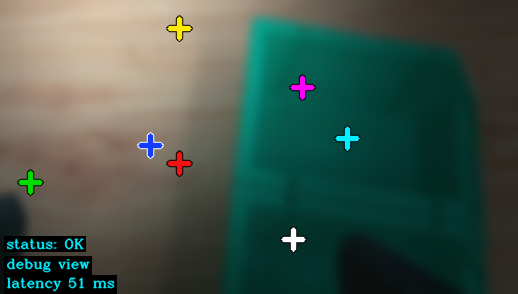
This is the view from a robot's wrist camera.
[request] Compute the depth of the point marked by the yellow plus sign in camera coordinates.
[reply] Looks like 50.6 centimetres.
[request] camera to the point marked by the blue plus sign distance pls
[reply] Its depth is about 45.9 centimetres.
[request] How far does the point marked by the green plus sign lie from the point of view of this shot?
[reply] 42.8 centimetres, roughly.
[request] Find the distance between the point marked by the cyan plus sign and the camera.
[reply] 49.4 centimetres.
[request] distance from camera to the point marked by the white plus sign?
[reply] 42.6 centimetres, roughly.
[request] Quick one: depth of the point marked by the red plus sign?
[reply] About 45.8 centimetres.
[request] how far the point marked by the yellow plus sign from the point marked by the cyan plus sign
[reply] Estimated: 15.7 centimetres.
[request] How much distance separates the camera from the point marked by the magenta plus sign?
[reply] Its depth is about 48.4 centimetres.
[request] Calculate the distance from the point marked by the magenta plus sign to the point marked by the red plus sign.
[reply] About 10.9 centimetres, straight-line.
